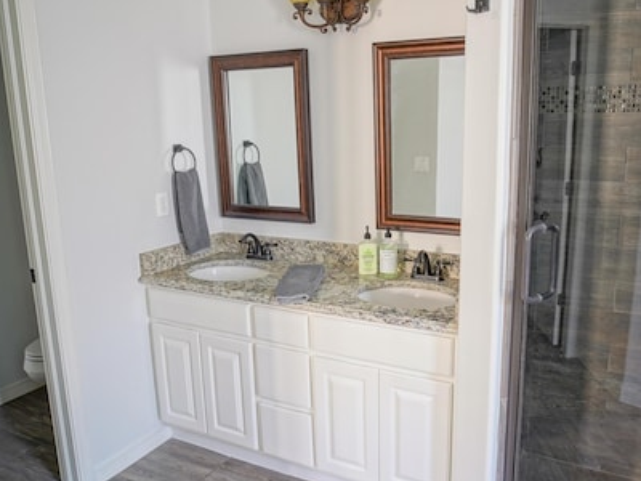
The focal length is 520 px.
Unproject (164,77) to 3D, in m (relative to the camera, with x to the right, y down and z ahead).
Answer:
(-0.72, -0.77, 2.55)

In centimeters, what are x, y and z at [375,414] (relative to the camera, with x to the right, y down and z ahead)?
(22, 67, 200)

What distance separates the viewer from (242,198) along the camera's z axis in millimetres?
2807

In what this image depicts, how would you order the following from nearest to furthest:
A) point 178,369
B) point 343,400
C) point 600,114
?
1. point 600,114
2. point 343,400
3. point 178,369

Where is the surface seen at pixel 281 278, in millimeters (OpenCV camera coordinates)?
(-167, 169, 2375)

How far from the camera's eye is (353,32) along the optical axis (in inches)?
90.3

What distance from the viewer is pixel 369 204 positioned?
2.44 metres

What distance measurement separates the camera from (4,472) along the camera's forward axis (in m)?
2.56

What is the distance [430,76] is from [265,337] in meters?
1.29

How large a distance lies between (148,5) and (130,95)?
0.41 metres

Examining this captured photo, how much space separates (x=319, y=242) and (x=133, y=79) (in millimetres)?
1114

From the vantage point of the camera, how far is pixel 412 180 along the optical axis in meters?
2.28

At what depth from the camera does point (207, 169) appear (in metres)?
2.86

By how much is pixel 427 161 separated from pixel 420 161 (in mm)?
30

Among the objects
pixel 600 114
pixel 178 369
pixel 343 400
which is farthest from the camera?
pixel 178 369

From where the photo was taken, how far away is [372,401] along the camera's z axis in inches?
78.8

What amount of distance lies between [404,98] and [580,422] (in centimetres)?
146

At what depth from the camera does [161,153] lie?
8.52 ft

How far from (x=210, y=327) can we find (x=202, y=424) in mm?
503

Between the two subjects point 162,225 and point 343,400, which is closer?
point 343,400

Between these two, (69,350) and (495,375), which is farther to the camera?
(69,350)

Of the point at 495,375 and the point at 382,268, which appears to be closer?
the point at 495,375

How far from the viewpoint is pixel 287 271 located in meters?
2.36
